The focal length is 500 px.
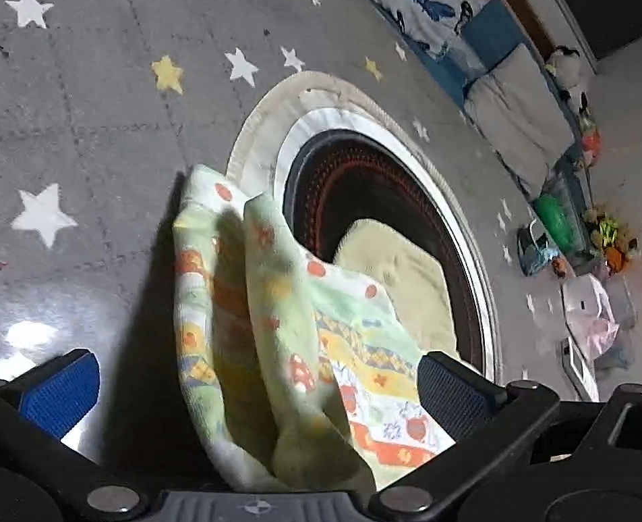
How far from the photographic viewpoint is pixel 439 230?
0.42m

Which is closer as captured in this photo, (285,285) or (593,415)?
(593,415)

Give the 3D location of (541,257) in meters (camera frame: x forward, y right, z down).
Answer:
(0.552, 0.260, -0.001)

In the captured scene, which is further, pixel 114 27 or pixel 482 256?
pixel 482 256

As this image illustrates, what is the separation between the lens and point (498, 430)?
8.1 centimetres

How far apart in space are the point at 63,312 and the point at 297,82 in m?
0.23

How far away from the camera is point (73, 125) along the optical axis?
0.17m

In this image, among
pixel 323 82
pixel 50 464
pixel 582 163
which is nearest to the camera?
pixel 50 464

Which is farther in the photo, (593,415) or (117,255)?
(117,255)

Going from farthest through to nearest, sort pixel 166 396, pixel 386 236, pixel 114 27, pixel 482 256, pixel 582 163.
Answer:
pixel 582 163
pixel 482 256
pixel 386 236
pixel 114 27
pixel 166 396

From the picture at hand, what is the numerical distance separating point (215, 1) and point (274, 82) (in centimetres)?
6.4

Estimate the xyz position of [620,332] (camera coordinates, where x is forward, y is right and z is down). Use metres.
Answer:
(1.790, 1.244, 0.305)

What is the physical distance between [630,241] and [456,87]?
3.554ft

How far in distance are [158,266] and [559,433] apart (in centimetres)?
15.0

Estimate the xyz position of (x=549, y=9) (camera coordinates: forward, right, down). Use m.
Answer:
(2.330, 1.315, -1.357)

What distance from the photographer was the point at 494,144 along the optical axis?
6.624ft

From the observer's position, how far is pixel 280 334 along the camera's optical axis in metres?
0.17

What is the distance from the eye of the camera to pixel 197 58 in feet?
0.80

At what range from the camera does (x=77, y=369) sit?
0.12 metres

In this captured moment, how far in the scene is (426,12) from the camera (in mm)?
1713

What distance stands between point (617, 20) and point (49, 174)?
3.38 metres

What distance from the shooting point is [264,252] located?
178mm
